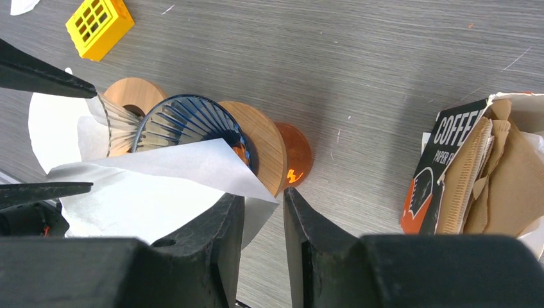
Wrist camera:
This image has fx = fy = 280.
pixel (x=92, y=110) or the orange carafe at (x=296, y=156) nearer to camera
pixel (x=92, y=110)
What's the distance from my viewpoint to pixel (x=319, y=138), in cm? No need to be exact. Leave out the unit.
34
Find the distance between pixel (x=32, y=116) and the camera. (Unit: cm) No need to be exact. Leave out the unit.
27
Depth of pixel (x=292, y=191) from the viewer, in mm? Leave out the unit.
130
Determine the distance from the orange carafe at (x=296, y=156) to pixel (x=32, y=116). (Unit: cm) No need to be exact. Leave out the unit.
28
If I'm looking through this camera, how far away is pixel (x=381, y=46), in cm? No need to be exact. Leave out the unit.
31
